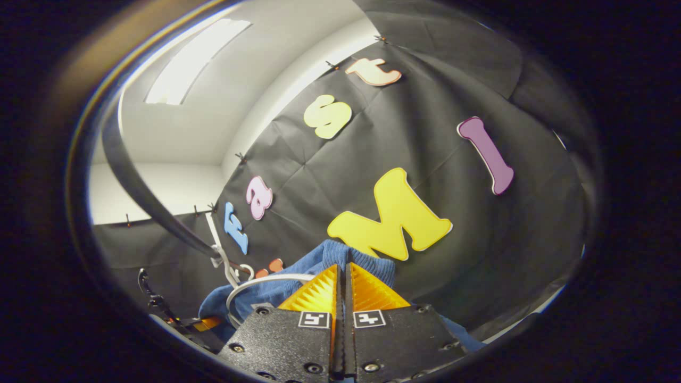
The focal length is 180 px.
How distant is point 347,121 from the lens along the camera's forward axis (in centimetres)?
63.0

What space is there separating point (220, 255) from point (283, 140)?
0.695m

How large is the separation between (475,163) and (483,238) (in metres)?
0.276

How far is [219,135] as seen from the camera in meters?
1.630

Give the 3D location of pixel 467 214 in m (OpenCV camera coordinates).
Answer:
(0.394, 0.065, 0.419)

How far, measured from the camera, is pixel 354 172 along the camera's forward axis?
1.946 feet

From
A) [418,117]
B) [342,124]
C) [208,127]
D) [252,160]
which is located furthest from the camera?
[208,127]

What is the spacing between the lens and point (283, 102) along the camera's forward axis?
1382mm

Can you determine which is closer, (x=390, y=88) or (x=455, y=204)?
(x=455, y=204)

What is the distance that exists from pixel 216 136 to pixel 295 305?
7.825 ft

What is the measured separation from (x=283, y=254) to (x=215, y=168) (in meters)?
2.068

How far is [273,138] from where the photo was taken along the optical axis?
0.787m

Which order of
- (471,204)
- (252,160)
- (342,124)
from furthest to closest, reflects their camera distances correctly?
(252,160)
(342,124)
(471,204)

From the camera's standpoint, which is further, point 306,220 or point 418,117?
point 306,220

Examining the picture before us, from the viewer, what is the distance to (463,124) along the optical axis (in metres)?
0.422

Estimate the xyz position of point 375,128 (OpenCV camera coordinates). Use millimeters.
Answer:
(125, -282, 577)

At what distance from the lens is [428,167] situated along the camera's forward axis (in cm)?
48.5

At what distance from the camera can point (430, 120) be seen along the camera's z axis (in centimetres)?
47.9

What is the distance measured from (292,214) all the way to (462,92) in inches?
35.50

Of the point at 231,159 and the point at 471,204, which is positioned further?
the point at 231,159

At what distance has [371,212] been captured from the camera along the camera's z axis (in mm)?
549

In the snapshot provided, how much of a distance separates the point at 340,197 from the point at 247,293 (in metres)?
0.473

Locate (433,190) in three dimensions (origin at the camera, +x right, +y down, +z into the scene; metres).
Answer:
(0.288, -0.019, 0.475)
